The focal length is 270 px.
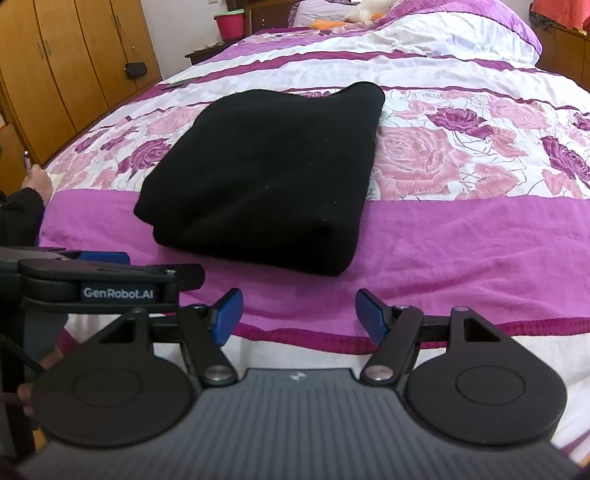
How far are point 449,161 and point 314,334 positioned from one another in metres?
0.203

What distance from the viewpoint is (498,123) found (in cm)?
27.3

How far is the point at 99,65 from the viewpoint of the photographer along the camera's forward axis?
148.9 centimetres

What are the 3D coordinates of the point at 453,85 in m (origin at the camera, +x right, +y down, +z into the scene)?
(0.265, -0.246, 0.373)

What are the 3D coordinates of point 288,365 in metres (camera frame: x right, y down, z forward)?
(-0.007, 0.081, 0.148)

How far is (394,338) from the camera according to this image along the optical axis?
0.234 feet

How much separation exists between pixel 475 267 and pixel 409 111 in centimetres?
24.0

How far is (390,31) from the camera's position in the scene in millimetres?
685

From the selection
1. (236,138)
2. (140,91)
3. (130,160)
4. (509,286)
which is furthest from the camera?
(140,91)

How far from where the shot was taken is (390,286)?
17.4 cm

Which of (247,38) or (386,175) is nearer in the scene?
(386,175)

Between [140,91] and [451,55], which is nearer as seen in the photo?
[451,55]

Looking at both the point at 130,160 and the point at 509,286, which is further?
the point at 130,160

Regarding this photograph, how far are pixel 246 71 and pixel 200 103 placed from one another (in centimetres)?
25.6

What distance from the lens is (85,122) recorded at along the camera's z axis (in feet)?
5.015

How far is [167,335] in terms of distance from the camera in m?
0.080

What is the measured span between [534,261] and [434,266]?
0.269 ft

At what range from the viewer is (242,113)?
9.65 inches

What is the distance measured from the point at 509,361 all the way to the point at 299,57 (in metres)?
0.813

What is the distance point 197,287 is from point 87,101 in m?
2.292

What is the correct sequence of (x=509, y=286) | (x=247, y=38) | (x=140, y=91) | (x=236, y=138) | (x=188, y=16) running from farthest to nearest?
(x=140, y=91) > (x=188, y=16) > (x=247, y=38) > (x=236, y=138) > (x=509, y=286)

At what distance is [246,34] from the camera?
5.756ft

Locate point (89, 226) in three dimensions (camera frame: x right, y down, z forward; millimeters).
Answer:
(-263, -2, 270)
